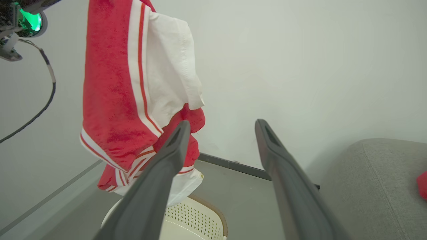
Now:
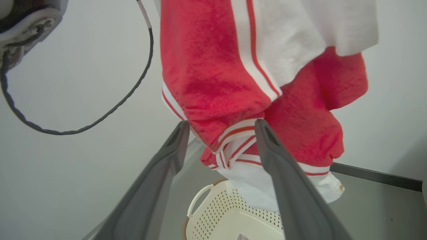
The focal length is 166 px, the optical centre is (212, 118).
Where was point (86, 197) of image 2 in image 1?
out of view
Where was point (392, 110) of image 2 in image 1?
[290, 115]
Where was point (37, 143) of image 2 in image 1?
out of view
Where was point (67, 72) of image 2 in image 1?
out of view
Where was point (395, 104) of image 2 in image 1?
[292, 110]
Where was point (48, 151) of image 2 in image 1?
out of view
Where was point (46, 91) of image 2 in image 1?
out of view
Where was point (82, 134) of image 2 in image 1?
out of view
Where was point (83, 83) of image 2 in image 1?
out of view
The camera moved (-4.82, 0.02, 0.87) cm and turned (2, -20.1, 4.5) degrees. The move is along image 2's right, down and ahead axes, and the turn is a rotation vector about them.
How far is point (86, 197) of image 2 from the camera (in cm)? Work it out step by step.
Same point in image 1: out of view, so can't triangulate
Estimated depth ≈ 53.5 cm
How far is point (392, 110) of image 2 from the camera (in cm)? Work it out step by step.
Same point in image 1: (290, 115)
Lens distortion: too large to triangulate
Estimated depth ≈ 39.5 cm
